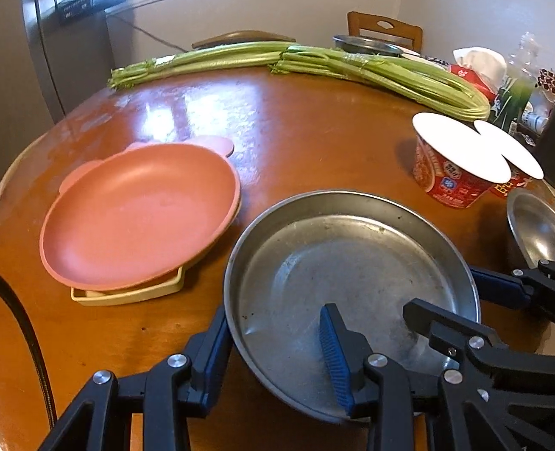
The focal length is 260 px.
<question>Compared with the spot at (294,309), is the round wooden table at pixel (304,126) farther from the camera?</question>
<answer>yes</answer>
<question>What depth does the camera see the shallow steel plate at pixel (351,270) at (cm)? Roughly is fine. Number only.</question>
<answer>15</answer>
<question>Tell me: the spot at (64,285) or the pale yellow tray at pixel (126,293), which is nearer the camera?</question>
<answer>pale yellow tray at pixel (126,293)</answer>
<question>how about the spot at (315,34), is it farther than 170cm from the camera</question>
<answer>no</answer>
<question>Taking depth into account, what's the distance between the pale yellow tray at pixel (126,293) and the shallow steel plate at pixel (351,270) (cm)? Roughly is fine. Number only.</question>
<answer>13</answer>
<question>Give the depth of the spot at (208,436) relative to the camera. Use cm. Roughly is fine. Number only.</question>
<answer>10</answer>
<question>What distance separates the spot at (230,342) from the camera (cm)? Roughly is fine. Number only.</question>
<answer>10</answer>
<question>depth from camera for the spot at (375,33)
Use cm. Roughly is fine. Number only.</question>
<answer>95</answer>
